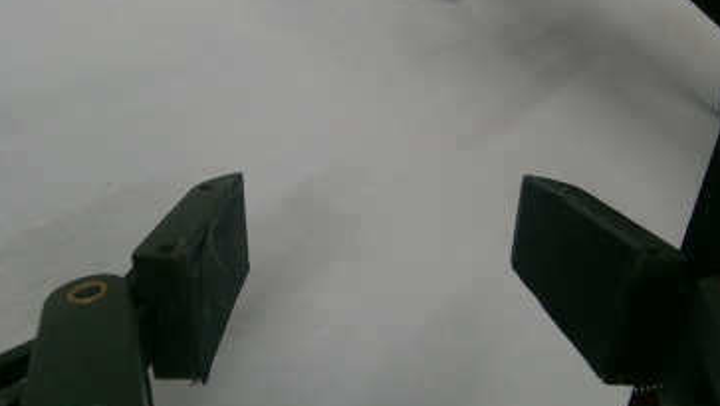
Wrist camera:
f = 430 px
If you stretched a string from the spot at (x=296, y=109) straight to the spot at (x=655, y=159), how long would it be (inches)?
9.7 in
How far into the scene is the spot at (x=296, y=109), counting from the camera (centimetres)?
18.0 cm
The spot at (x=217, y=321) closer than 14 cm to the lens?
Yes
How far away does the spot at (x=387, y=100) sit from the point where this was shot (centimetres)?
20.7 cm
